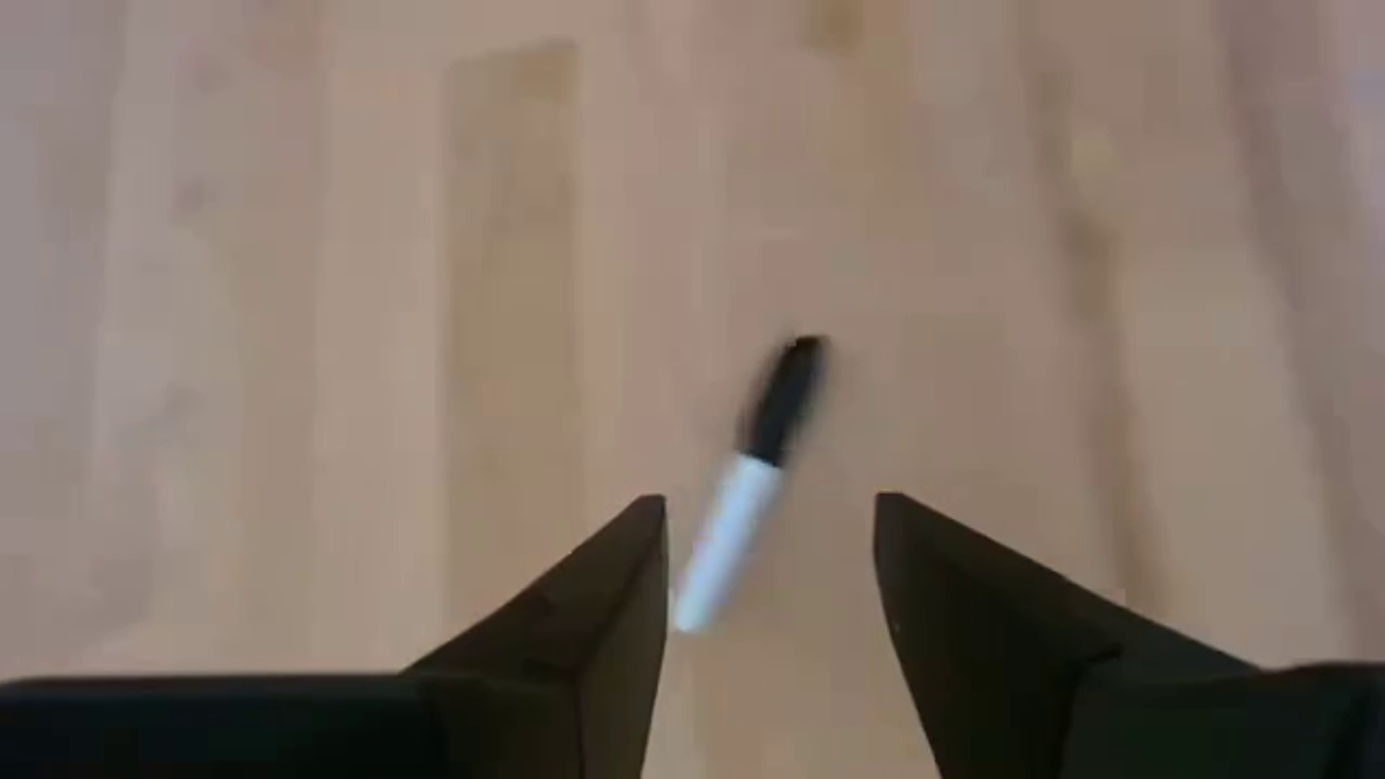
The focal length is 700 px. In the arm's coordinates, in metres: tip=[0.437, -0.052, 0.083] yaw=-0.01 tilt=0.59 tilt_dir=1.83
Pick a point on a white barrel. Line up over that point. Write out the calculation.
White barrel: pixel (747, 490)
Going straight down, the gripper lands at: (791, 532)
Gap right in the image ~ -0.011 m
Gap up in the image ~ 0.012 m
Image right, in the arm's axes = (cos(yaw), sin(yaw)) = (cos(-0.01), sin(-0.01)) = (1.000, -0.010)
Image up, in the arm's axes = (-sin(yaw), cos(yaw)) = (0.010, 1.000)
Move = gap right * image right + gap up * image up = -0.011 * (1.000, -0.010) + 0.012 * (0.010, 1.000) = (-0.011, 0.012) m
New position = tip + move = (0.437, -0.052) + (-0.011, 0.012) = (0.426, -0.040) m
Length of the move = sqrt((-0.011)**2 + 0.012**2) = 0.016 m
Lined up before the move (within 0.02 m)? 0.016 < 0.02, so yes
